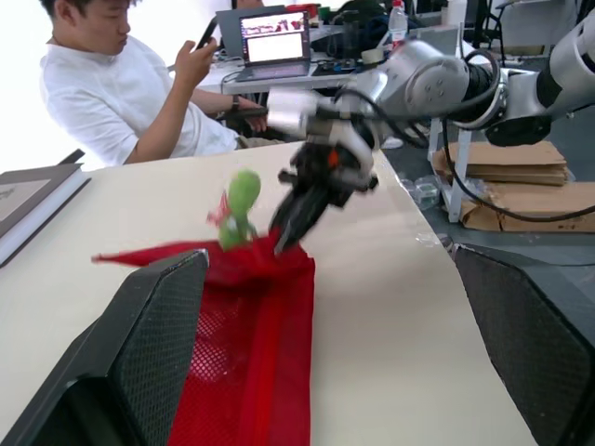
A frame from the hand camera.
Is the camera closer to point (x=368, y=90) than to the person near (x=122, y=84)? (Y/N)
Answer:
Y.
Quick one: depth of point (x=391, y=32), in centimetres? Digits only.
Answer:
121.3
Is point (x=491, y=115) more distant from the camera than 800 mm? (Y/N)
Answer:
N.
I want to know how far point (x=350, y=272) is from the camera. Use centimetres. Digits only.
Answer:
39.5
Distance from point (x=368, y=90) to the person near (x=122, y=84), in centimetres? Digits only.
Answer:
79.7
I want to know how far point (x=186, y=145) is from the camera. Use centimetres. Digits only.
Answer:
101.6
